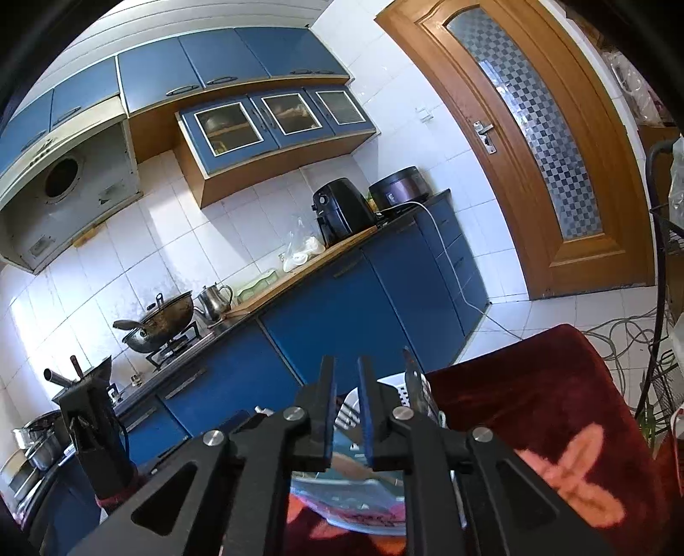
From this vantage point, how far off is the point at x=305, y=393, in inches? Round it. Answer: approx. 4 in
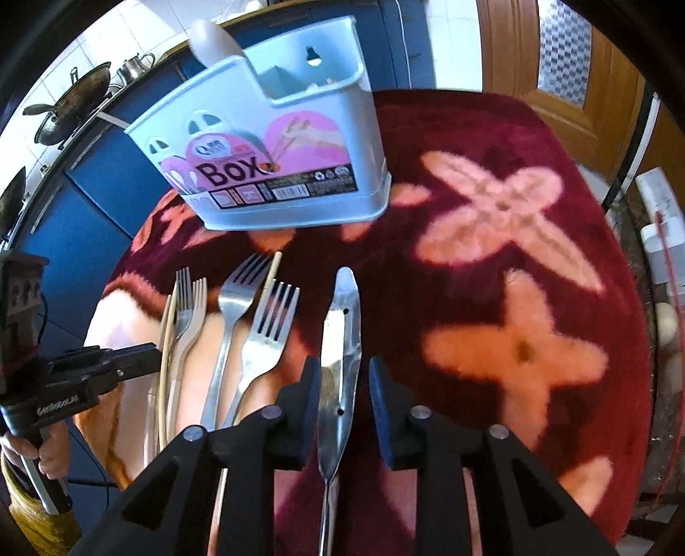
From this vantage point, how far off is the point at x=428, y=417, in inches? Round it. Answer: approx. 3 in
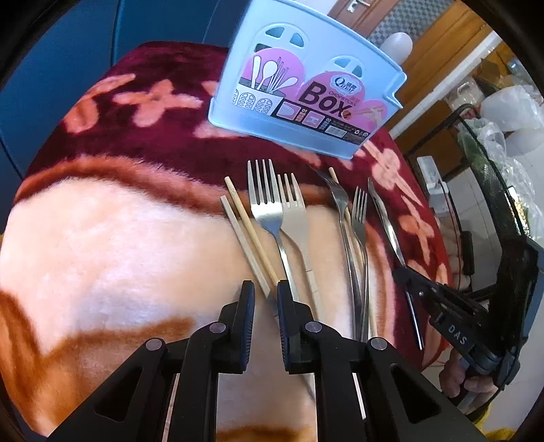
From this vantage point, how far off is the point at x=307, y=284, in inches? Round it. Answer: approx. 6 in
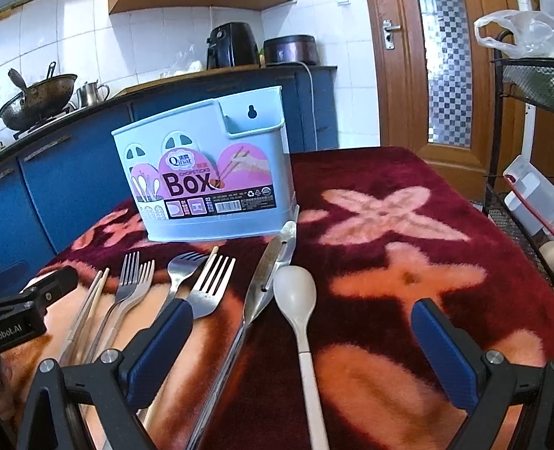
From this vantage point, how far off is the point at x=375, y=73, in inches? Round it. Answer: approx. 50 in
